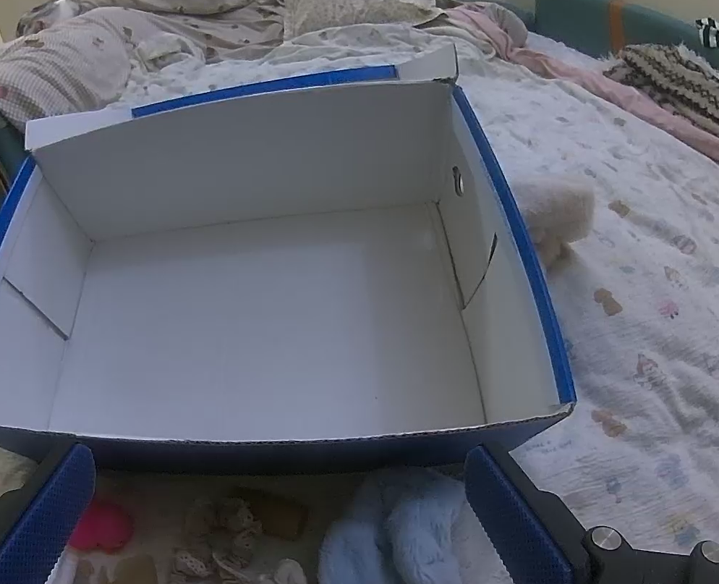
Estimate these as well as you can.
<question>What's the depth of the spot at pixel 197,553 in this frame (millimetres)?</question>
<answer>213 mm</answer>
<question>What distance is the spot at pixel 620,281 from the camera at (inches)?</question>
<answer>14.2 in</answer>
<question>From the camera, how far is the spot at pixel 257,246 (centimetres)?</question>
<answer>36.1 cm</answer>
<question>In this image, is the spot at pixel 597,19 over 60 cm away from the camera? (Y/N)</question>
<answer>Y</answer>
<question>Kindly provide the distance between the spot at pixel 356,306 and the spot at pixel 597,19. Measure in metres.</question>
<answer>1.320 m</answer>
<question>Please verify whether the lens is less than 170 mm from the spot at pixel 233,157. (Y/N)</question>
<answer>N</answer>
